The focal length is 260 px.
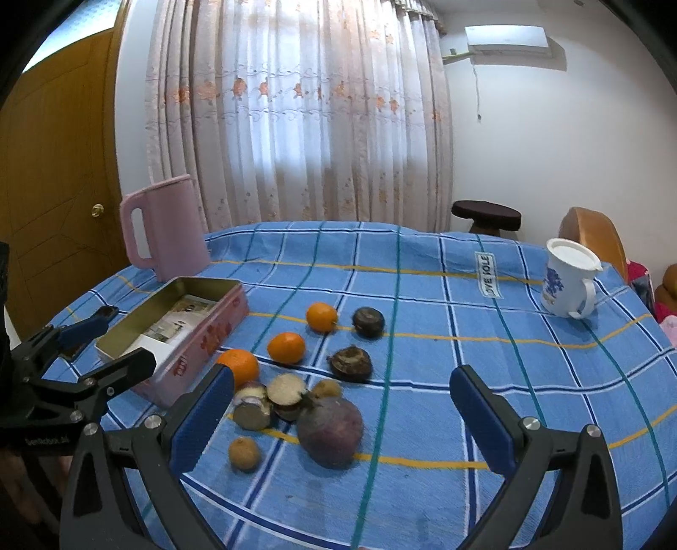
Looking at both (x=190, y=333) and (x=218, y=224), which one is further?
(x=218, y=224)

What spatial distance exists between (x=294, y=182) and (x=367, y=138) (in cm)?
58.5

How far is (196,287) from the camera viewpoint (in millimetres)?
381

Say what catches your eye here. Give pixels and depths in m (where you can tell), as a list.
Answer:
- mug [569,279]
- tall pink plastic jug [163,229]: 0.429 m
- blue checked tablecloth [422,296]: 0.370 m

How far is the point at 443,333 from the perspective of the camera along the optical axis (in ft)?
0.963

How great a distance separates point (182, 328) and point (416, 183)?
206.1 centimetres

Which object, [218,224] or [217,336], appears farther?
[218,224]

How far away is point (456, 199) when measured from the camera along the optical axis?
2.317 meters

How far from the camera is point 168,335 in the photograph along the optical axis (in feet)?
1.021

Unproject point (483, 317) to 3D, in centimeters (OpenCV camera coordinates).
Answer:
(19.2, 3.5, 31.3)

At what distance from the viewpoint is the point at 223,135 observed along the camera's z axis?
0.937 meters

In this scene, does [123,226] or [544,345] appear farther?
[123,226]

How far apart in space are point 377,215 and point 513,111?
171.9cm

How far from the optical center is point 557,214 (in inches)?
65.05

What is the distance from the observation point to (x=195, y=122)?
81.9 cm

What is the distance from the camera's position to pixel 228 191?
3.452 feet

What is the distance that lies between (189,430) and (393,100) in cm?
205.3

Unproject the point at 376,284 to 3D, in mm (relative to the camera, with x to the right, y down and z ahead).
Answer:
(56, -11, 407)
